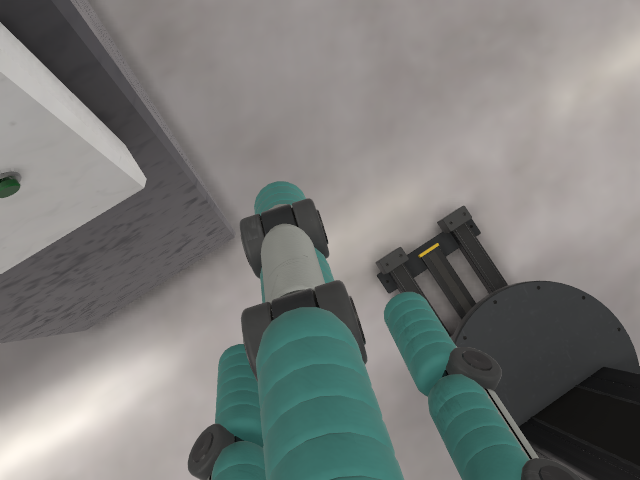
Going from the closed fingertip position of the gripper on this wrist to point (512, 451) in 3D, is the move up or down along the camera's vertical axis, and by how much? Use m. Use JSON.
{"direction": "down", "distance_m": 0.024}

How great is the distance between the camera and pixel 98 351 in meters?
1.43

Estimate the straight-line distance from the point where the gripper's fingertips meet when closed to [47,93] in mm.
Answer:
216

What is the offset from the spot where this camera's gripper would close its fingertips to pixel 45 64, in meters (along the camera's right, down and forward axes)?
(-0.171, -0.134, 0.180)

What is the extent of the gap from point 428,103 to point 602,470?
998 mm

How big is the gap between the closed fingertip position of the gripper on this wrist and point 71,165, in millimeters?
278

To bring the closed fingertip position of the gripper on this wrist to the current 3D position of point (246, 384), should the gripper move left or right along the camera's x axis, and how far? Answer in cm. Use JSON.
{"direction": "left", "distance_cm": 2.1}

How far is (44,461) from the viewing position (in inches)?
54.78

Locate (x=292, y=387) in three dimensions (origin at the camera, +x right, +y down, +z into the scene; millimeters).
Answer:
(-3, 19, 71)

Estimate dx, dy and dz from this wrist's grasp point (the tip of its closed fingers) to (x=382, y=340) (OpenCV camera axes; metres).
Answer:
(0.164, 0.239, 1.301)

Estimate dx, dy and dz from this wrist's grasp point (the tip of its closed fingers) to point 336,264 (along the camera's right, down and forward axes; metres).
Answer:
(0.045, 0.041, 1.314)

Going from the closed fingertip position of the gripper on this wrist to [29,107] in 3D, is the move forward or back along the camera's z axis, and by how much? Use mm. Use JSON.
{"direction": "forward", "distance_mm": 118}

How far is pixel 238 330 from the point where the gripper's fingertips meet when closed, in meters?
1.31

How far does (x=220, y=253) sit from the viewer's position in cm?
147.3

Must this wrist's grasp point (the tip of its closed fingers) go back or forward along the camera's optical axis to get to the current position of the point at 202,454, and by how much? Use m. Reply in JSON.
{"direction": "back", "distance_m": 0.022}

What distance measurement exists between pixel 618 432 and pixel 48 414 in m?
1.27

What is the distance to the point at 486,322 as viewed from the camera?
4.084 feet

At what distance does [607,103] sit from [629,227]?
353mm

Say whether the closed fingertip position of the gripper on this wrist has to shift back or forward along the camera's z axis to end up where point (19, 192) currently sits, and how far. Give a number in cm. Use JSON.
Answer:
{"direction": "forward", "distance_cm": 20.0}

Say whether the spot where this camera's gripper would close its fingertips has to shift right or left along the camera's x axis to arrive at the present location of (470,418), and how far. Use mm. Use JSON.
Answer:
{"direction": "right", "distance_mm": 38}
